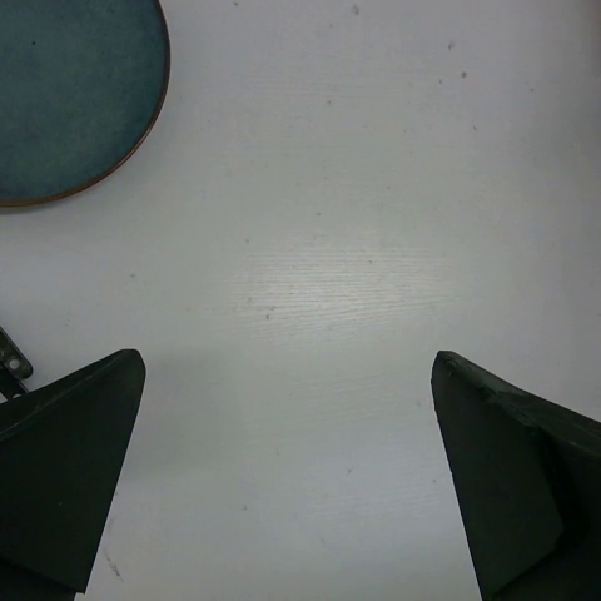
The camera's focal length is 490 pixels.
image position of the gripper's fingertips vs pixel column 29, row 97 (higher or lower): lower
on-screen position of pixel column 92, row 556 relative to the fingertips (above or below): below
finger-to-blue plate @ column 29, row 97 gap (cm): 29.2
